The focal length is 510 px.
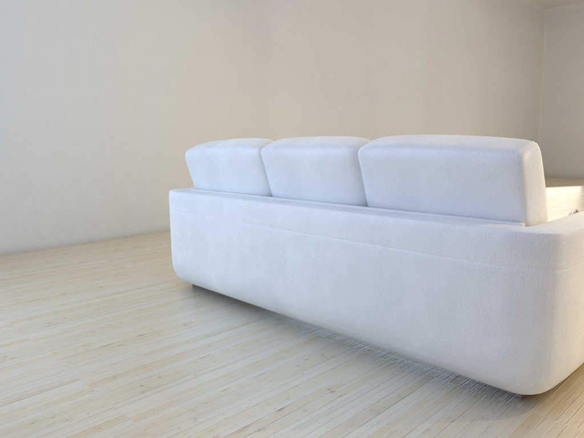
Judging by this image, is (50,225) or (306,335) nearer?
(306,335)

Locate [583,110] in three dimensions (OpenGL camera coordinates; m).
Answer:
(6.09, 2.26, -10.57)

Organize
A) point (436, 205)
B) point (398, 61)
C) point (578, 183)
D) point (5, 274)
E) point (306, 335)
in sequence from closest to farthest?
1. point (436, 205)
2. point (306, 335)
3. point (5, 274)
4. point (398, 61)
5. point (578, 183)

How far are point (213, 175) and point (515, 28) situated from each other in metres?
9.29

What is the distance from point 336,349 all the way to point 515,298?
790 millimetres

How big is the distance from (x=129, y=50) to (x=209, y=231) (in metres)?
2.60

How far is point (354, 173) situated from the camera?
2.02 meters

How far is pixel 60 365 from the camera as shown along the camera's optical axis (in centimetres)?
193

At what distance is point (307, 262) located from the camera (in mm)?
2120

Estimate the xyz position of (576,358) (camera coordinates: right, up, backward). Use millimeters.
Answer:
(911, -446, -1618)

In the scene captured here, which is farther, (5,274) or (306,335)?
(5,274)

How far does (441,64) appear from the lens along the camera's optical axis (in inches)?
318

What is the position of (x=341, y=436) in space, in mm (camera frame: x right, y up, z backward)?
(142, -624, -1454)

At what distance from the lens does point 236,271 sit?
8.14 feet

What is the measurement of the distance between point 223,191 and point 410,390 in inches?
57.2

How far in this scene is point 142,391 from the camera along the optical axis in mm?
1728

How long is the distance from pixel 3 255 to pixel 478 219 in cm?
361

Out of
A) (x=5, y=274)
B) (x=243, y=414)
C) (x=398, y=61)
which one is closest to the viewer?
(x=243, y=414)

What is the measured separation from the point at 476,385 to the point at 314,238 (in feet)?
2.64

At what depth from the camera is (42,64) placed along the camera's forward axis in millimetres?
3967

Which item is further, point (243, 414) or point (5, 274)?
point (5, 274)

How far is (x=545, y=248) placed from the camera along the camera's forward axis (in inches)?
57.5

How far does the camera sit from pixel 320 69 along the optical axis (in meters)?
6.17
